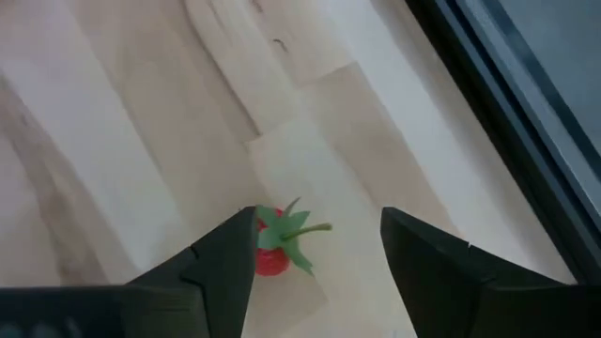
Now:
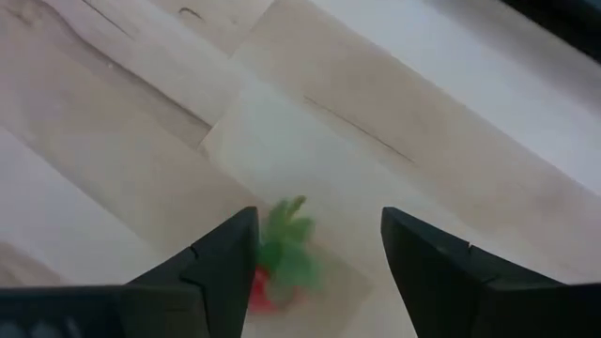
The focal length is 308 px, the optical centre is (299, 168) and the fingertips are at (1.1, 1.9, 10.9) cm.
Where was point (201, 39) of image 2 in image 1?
[280, 68]
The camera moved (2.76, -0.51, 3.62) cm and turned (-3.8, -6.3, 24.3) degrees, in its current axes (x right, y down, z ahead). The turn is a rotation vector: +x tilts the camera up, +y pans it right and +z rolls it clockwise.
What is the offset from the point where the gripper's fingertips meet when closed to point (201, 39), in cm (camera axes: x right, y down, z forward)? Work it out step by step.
Same point in image 1: (280, 68)
Lens distortion: small
Corrected for the turn = (280, 68) rotated by (3.8, 6.3, -24.3) degrees = (268, 56)
Parallax in x = 268 − 201 = 67 px
Pixels from centre = 268 − 299 = -31 px
Depth = (focal length × move right − pixels from centre × move ahead) / parallax = (308 × 2.76 − (-31) × 3.62) / 67 = (850.08 − (-112.22)) / 67 = 962.3 / 67 = 14.4 cm
Right of the camera = (x − centre x) × depth / focal length = (201 − 299) × 14.4 / 308 = -4.6 cm
Down from the camera = (y − centre y) × depth / focal length = (39 − 168) × 14.4 / 308 = -6.0 cm
From the fingertips = (right, down, depth) − fingertips = (-4.6, -6.0, 14.4) − (1.1, 1.9, 10.9) = (-5.7, -7.9, 3.5) cm
Between the fingers? no
